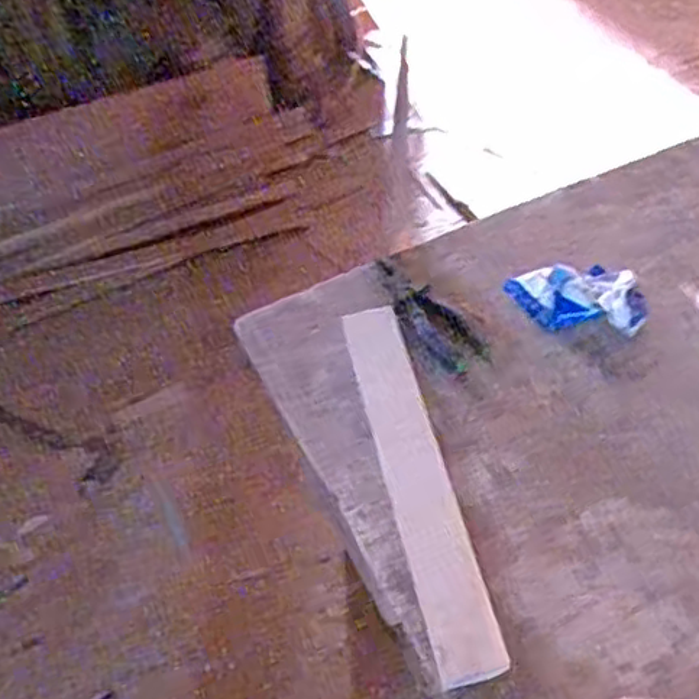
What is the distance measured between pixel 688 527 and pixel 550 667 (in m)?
0.169

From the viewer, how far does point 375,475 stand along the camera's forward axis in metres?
0.735

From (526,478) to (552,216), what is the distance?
34.4 cm

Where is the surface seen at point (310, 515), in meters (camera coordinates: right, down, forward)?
(-0.034, 0.147, 0.734)

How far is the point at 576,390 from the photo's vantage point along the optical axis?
31.03 inches

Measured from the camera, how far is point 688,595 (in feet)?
2.106

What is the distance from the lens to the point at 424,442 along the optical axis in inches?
29.65

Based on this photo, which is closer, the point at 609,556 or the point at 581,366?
the point at 609,556

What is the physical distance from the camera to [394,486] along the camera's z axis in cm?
72.4

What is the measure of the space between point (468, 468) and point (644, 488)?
0.505 ft

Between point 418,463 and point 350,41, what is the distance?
235.1 cm

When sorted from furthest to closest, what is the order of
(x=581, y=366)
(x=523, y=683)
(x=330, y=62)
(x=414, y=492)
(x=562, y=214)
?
1. (x=330, y=62)
2. (x=562, y=214)
3. (x=581, y=366)
4. (x=414, y=492)
5. (x=523, y=683)

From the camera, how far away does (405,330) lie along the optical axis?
830mm

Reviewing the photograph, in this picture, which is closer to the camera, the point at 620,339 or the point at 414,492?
the point at 414,492

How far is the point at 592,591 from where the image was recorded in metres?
0.656

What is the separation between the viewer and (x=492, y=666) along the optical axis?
0.608m

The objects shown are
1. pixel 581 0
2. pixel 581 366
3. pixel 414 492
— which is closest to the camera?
pixel 414 492

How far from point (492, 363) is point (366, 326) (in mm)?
132

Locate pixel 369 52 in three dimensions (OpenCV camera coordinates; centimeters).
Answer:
(6.1, -89.3, 247.8)

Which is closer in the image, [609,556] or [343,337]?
[609,556]

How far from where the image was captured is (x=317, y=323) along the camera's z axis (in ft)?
2.802

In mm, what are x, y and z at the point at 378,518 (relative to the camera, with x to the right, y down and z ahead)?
(25, 146, 711)

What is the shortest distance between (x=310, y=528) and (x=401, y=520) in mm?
84
